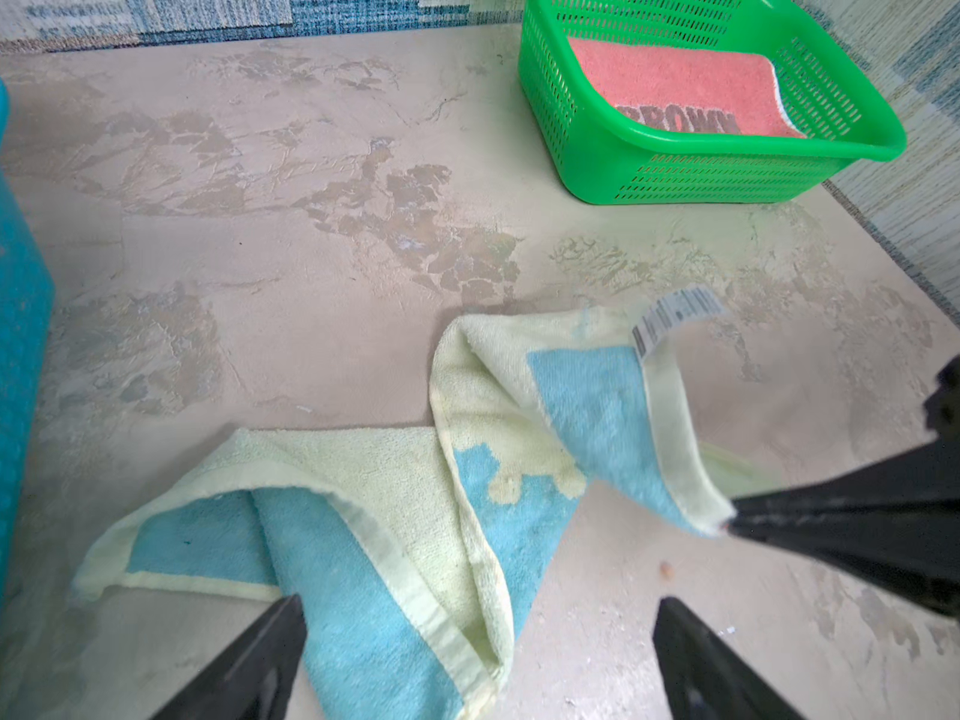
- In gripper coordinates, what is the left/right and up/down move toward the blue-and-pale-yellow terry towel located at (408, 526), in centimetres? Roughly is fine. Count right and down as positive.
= (-4, 10)
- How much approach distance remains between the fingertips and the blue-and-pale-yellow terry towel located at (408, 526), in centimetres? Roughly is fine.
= 10
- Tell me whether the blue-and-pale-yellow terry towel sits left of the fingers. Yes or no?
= Yes.
